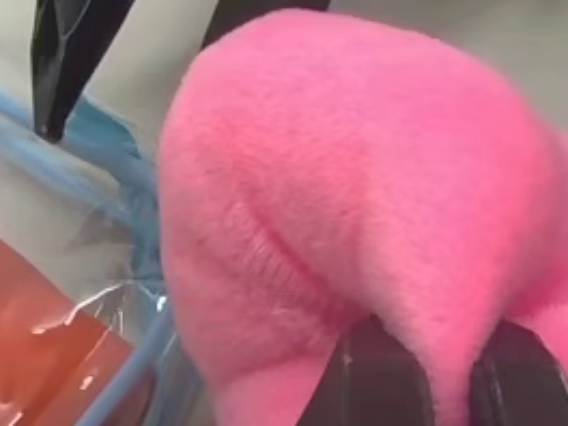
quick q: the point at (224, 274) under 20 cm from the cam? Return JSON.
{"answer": true}
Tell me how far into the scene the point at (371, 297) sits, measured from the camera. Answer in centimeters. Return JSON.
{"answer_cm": 8.5}
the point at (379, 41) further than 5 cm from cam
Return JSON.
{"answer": true}
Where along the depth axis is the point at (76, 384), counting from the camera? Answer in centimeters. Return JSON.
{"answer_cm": 17.6}
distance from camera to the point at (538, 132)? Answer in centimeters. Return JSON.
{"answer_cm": 9.6}
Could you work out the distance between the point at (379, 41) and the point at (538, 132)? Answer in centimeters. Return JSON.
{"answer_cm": 2.1}
